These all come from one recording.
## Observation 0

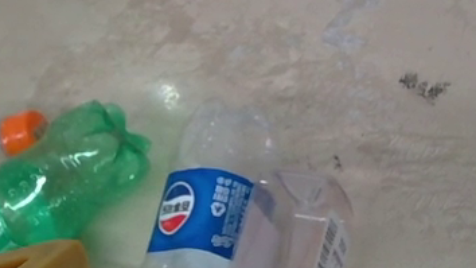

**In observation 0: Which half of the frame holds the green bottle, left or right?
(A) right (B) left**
B

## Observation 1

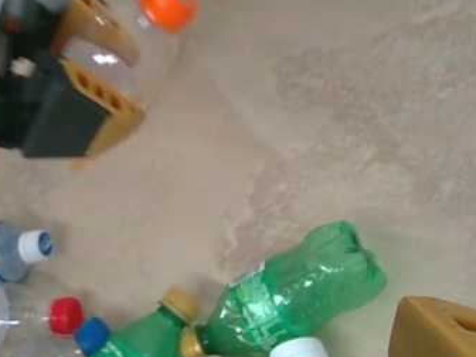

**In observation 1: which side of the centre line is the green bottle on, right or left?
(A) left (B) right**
B

